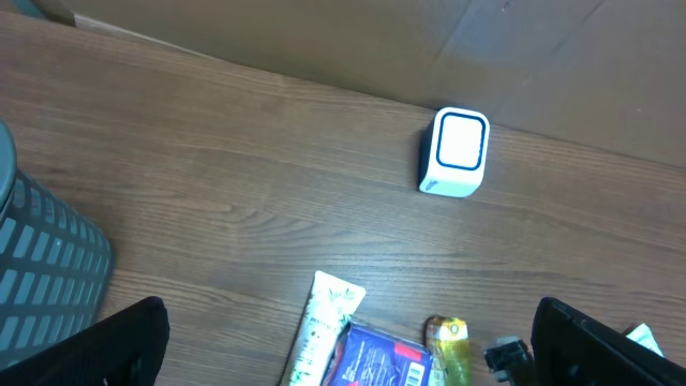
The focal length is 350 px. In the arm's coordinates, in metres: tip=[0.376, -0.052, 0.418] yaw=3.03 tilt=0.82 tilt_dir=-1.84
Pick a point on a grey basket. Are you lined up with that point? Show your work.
Grey basket: pixel (56, 251)
Going straight down, the gripper lands at: (291, 317)
Error right in the image ≈ -0.235 m
Error up in the image ≈ 0.056 m
Image right, in the arm's axes = (cos(yaw), sin(yaw)) = (cos(3.03), sin(3.03)) = (-0.994, 0.111)
Image up, in the arm's axes = (-sin(yaw), cos(yaw)) = (-0.111, -0.994)
Move = error right * image right + error up * image up = -0.235 * (-0.994, 0.111) + 0.056 * (-0.111, -0.994) = (0.227, -0.082) m
Goal = tip + move = (0.376, -0.052) + (0.227, -0.082) = (0.603, -0.134) m
Distance to move = sqrt(0.227^2 + (-0.082)^2) = 0.241 m
Lined up (within 0.02 m)? 0.241 >= 0.02, so no
